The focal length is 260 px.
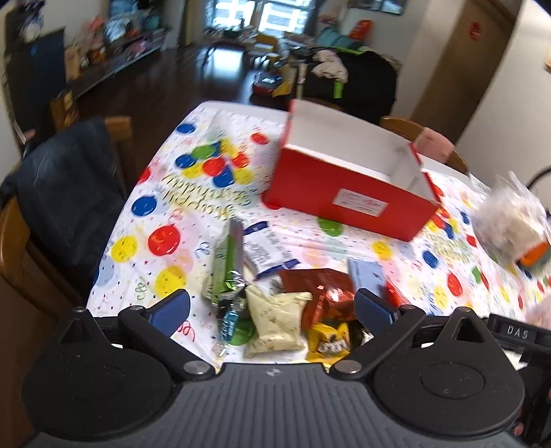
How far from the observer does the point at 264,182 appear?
447mm

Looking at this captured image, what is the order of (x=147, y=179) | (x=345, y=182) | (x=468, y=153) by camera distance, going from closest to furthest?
(x=345, y=182), (x=147, y=179), (x=468, y=153)

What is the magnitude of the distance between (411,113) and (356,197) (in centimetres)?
227.7

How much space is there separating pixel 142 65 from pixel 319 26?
304.8cm

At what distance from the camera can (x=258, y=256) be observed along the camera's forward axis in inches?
12.87

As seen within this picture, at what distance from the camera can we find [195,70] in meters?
2.772

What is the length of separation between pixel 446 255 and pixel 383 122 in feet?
2.073

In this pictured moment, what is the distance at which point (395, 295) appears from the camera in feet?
0.981

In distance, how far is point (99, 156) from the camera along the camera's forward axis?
43.7cm

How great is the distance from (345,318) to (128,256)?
0.281m

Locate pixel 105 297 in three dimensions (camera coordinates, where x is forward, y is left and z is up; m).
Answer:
(0.254, 0.201, -0.082)

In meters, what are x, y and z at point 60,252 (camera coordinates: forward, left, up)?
(0.362, 0.402, -0.043)

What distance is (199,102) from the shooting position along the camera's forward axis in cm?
216.3

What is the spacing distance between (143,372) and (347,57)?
224.4cm

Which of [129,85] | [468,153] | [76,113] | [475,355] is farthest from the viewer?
[129,85]

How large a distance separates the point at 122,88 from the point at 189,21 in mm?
2413

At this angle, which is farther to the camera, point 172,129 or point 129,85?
point 129,85

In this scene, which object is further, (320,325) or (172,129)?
(172,129)

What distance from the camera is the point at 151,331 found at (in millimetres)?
75

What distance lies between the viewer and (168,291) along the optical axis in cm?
28.2

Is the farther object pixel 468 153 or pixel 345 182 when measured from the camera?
pixel 468 153

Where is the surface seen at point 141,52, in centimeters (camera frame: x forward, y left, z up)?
(254.5, 179.1, 241.2)

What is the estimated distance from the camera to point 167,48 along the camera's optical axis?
3.359m
